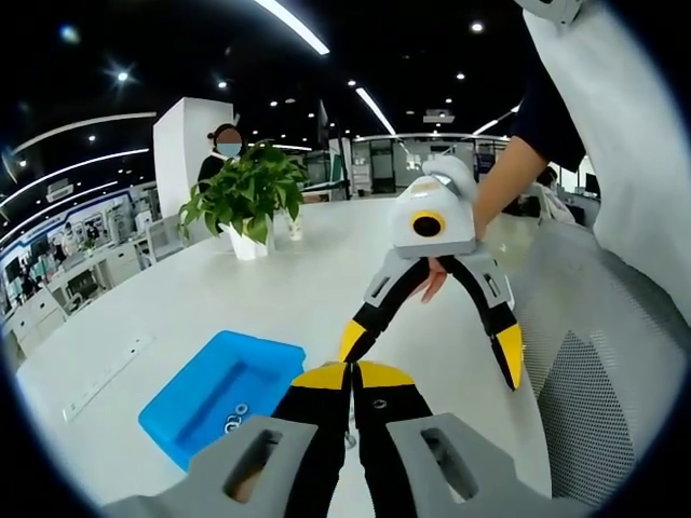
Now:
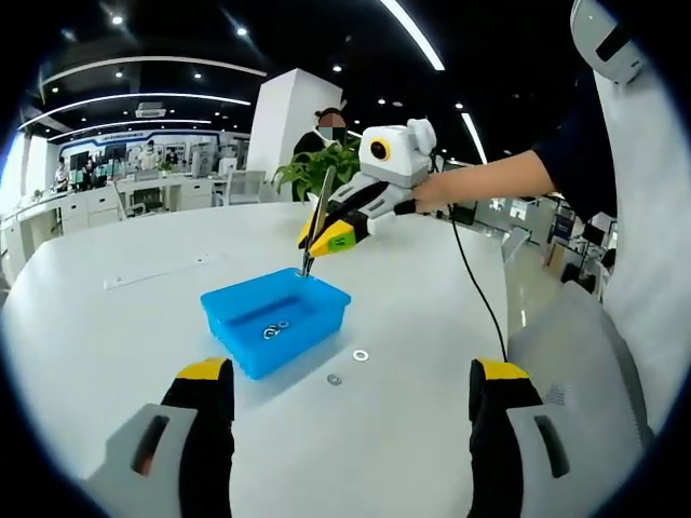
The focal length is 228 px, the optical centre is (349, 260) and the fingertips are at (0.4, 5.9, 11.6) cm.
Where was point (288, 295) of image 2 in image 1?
[232, 365]
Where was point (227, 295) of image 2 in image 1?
[166, 399]
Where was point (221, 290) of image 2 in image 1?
[158, 397]
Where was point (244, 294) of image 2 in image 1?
[185, 387]
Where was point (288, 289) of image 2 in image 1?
[230, 359]
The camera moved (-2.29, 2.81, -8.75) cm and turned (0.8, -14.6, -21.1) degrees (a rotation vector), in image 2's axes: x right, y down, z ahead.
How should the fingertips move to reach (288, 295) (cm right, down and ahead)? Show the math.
Same point in image 1: (232, 365)
Lens distortion: too large to triangulate
Depth ≈ 35.9 cm
Right of the camera ≈ -9.9 cm
Down from the camera ≈ 5.7 cm
From the fingertips = (right, down, depth) − fingertips = (-9.9, 5.7, 35.9) − (0.4, 5.9, 11.6) = (-10.3, -0.2, 24.3) cm
Between the fingers? no
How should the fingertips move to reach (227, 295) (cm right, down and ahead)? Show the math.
Same point in image 1: (166, 399)
Lens distortion: too large to triangulate
Depth ≈ 26.8 cm
Right of the camera ≈ -16.2 cm
Down from the camera ≈ 4.6 cm
From the fingertips = (right, down, depth) − fingertips = (-16.2, 4.6, 26.8) − (0.4, 5.9, 11.6) = (-16.6, -1.3, 15.2) cm
Between the fingers? no
